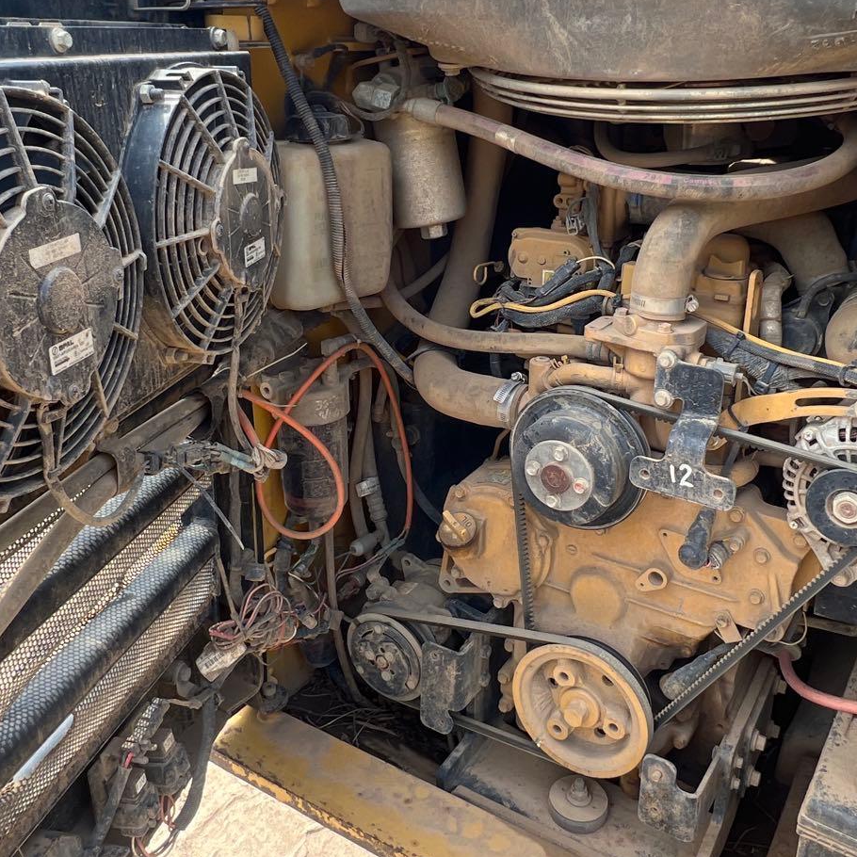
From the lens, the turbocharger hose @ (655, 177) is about one hundred four centimetres away.
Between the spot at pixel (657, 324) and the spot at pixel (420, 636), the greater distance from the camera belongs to the spot at pixel (420, 636).
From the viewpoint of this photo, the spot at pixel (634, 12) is ninety-six centimetres away.
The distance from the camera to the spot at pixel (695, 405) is one hundred five centimetres.
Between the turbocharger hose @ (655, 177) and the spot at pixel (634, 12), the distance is sixteen centimetres.
